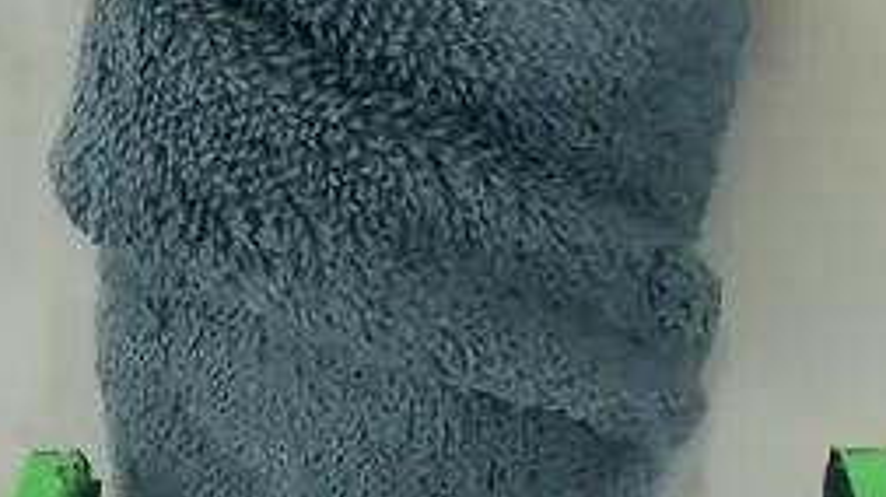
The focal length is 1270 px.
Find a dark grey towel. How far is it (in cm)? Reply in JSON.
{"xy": [400, 344], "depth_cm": 12.3}
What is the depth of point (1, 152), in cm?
20.1
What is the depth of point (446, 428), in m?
0.13
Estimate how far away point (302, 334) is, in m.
0.12
